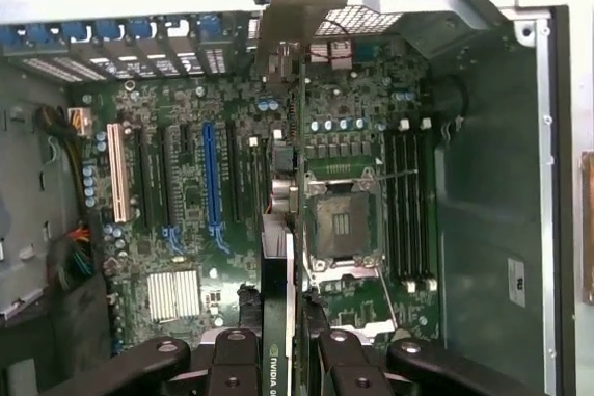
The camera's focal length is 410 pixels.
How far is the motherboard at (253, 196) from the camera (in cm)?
37.5
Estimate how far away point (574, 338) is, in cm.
23.7
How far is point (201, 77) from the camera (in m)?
0.368
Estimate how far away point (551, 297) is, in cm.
23.7
